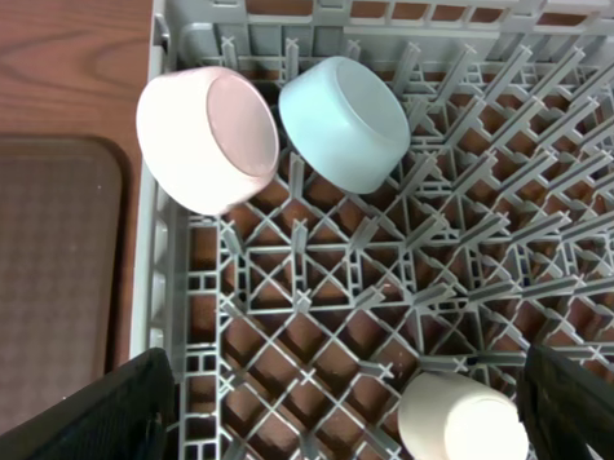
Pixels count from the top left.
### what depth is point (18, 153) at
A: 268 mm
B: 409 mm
B: 409 mm

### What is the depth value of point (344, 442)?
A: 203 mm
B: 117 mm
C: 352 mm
C: 352 mm

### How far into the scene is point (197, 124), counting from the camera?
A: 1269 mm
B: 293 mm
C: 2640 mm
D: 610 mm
B: 293 mm

